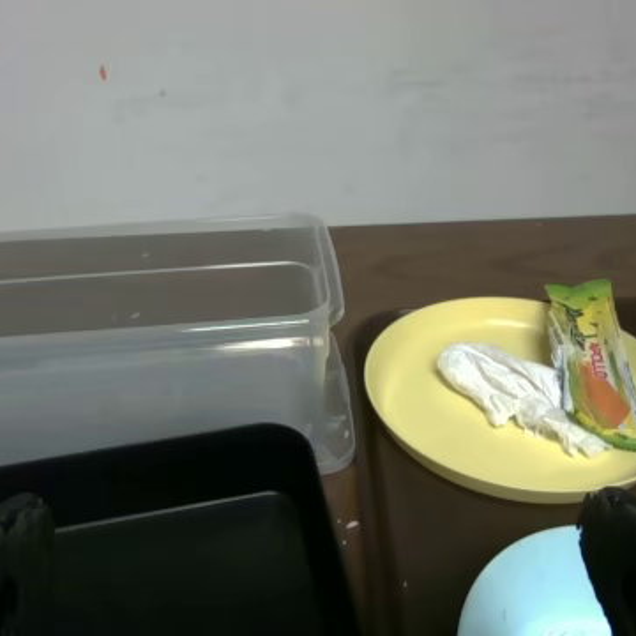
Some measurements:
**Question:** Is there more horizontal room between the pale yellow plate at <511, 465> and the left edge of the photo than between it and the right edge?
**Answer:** yes

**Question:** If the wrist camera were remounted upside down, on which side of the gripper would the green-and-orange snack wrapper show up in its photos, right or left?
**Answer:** left

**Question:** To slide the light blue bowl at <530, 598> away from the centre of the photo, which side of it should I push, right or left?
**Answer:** left

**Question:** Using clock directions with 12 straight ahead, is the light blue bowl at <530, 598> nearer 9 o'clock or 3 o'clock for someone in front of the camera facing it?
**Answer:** 9 o'clock

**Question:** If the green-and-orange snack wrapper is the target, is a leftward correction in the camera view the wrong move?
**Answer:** yes

